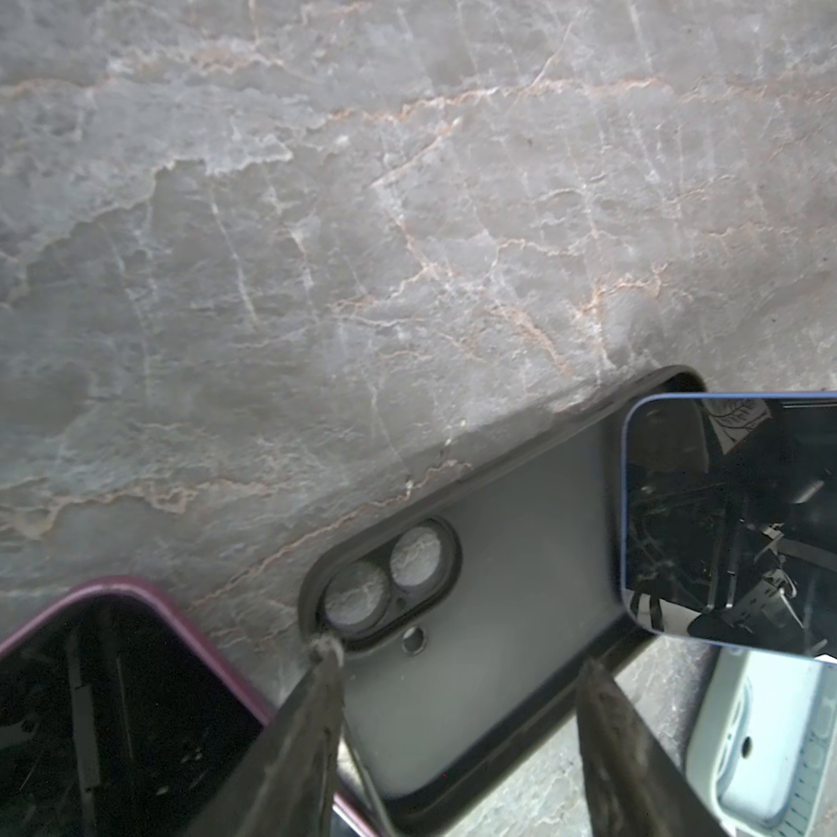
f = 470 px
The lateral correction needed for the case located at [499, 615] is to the right.
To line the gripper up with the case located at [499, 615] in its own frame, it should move 0.01 metres to the right and 0.02 metres down.
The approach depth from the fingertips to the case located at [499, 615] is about 0.04 metres.
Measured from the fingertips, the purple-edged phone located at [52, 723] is 0.07 metres away.
